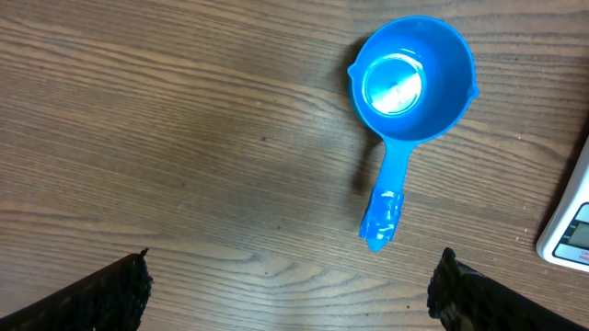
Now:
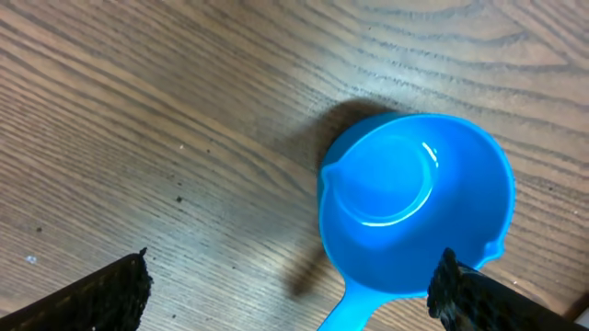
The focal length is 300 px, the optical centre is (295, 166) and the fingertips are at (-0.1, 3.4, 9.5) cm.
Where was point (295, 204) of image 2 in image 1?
[340, 120]
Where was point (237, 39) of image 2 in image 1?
[276, 26]
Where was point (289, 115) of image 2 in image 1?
[319, 62]
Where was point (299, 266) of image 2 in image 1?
[355, 165]
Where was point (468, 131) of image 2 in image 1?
[427, 23]
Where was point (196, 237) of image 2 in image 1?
[281, 163]
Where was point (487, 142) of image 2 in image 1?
[442, 26]
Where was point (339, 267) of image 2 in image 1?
[379, 131]
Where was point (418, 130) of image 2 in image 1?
[396, 39]
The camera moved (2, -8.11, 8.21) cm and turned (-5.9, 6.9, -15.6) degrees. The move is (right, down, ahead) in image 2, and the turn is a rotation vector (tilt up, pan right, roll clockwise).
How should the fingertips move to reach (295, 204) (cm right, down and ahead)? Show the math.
Same point in image 1: (340, 120)
Lens distortion: small
Without the rotation = (340, 120) rotated by (5.9, -6.9, 15.6) degrees = (319, 98)
Disparity in y = 98 − 204 = -106 px
Pixels from centre = 98 − 166 = -68 px
Depth = (focal length × move down − pixels from centre × move ahead) ÷ disparity = (300 × (-8.11) − (-68) × 8.21) ÷ (-106) = (-2433 − (-558.28)) ÷ (-106) = -1874.72 ÷ (-106) = 17.7 cm
Right of the camera = (x − centre x) × depth ÷ focal length = (295 − 295) × 17.7 ÷ 300 = 0.0 cm
Down from the camera = (y − centre y) × depth ÷ focal length = (204 − 166) × 17.7 ÷ 300 = 2.2 cm
From the fingertips = (right, down, depth) − fingertips = (0.0, 2.2, 17.7) − (-0.1, 3.4, 9.5) = (0.1, -1.2, 8.2) cm
Would the fingertips close on that exact spot? no
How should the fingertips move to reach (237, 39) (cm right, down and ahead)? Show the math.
Same point in image 1: (276, 26)
Lens distortion: small
Without the rotation = (276, 26) rotated by (5.9, -6.9, 15.6) degrees = (283, -20)
Disparity in y = -20 − 39 = -59 px
Pixels from centre = -20 − 166 = -186 px
Depth = (focal length × move down − pixels from centre × move ahead) ÷ disparity = (300 × (-8.11) − (-186) × 8.21) ÷ (-59) = (-2433 − (-1527.06)) ÷ (-59) = -905.94 ÷ (-59) = 15.4 cm
Right of the camera = (x − centre x) × depth ÷ focal length = (237 − 295) × 15.4 ÷ 300 = -3.0 cm
Down from the camera = (y − centre y) × depth ÷ focal length = (39 − 166) × 15.4 ÷ 300 = -6.5 cm
From the fingertips = (right, down, depth) − fingertips = (-3.0, -6.5, 15.4) − (-0.1, 3.4, 9.5) = (-2.9, -9.9, 5.9) cm
Would the fingertips close on that exact spot? no
